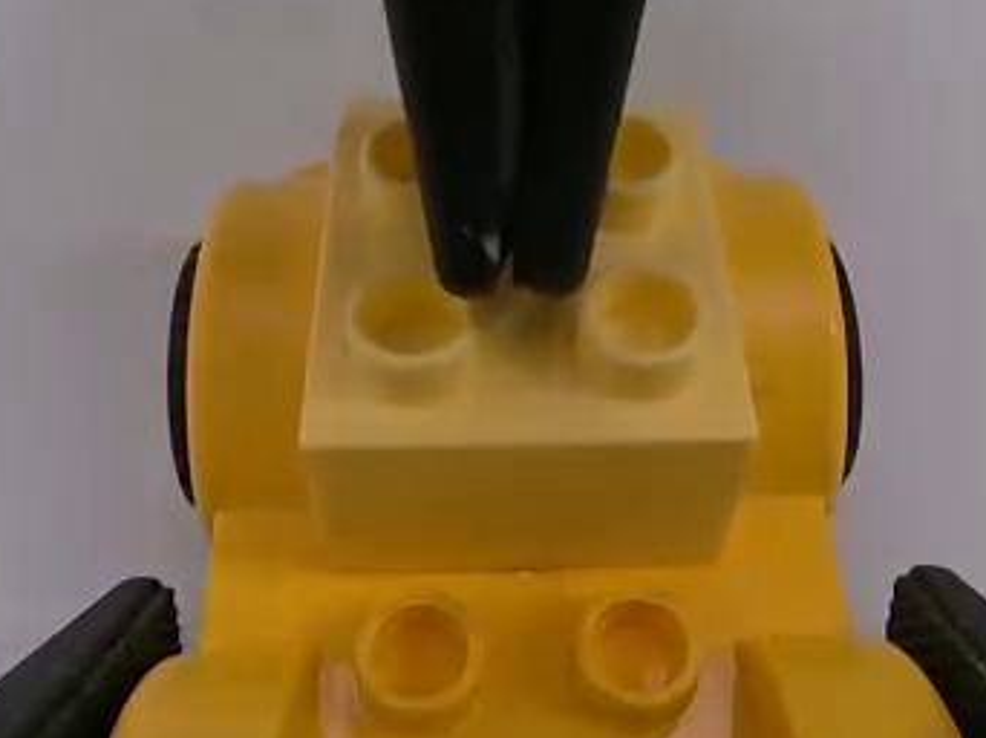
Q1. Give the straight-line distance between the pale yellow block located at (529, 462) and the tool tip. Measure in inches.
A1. 1

